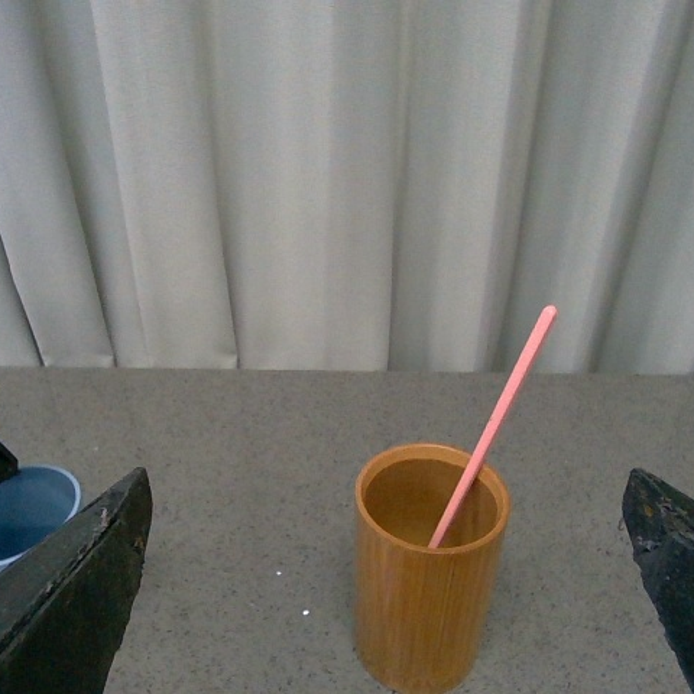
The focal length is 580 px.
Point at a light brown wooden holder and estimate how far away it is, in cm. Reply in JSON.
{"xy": [422, 599], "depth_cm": 29.5}
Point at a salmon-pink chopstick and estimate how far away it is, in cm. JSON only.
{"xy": [548, 314], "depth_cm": 30.7}
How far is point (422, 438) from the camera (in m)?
0.553
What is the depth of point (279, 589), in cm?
40.9
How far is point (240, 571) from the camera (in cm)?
42.3
